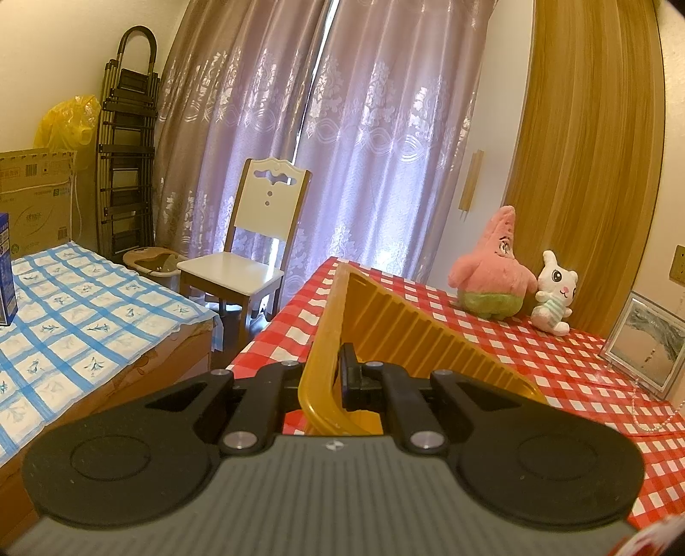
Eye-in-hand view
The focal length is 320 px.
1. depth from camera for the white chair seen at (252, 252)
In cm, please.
It's roughly 169.3 centimeters from the lens.
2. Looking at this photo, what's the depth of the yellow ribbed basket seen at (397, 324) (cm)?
Close to 27.9 centimeters.
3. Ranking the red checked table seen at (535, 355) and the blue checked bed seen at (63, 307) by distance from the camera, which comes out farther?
The blue checked bed, I'd say.
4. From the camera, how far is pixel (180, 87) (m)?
Its depth is about 1.607 meters.
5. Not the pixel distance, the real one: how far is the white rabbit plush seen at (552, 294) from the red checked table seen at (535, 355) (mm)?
They're about 184 millimeters apart.
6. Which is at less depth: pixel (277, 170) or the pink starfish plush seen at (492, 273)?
The pink starfish plush seen at (492, 273), by the look of it.
